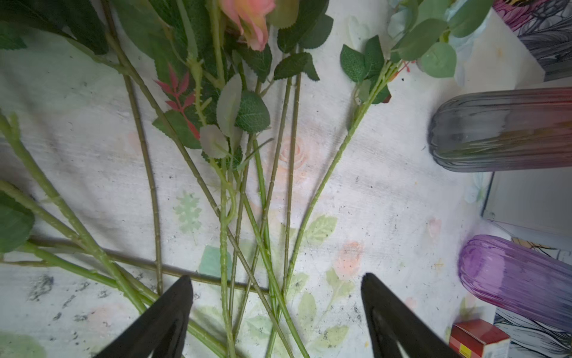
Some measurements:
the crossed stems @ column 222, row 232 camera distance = 165 millimeters
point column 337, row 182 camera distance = 245 millimeters
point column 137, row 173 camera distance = 162 millimeters
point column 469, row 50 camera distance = 336 millimeters
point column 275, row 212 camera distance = 215 millimeters
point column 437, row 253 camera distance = 335 millimeters
